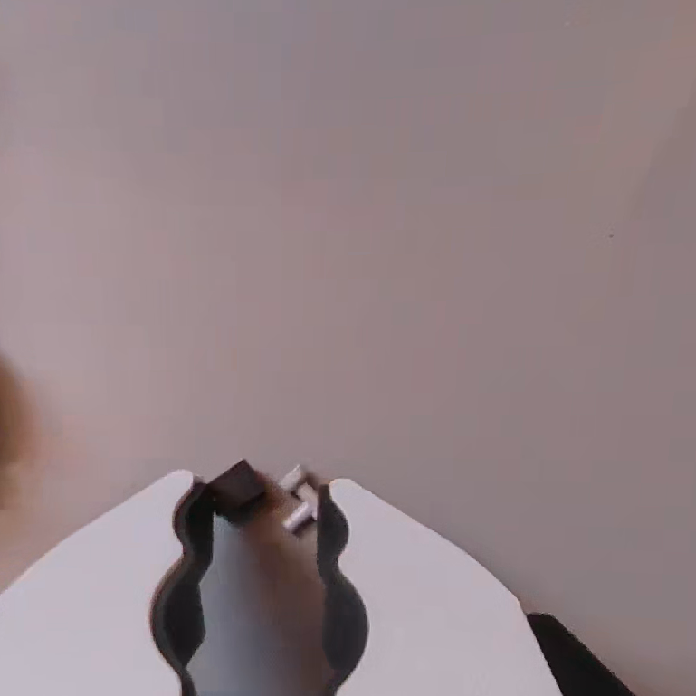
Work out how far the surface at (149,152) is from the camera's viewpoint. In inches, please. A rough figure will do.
Approximately 7in.

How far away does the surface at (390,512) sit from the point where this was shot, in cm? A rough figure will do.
It's 11cm away.

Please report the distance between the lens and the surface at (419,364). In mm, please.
164mm, roughly.

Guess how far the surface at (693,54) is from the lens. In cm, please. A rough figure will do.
I'd say 19cm.

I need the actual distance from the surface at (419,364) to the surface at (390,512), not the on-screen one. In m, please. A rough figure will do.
That's roughly 0.06m.

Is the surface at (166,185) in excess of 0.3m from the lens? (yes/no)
no

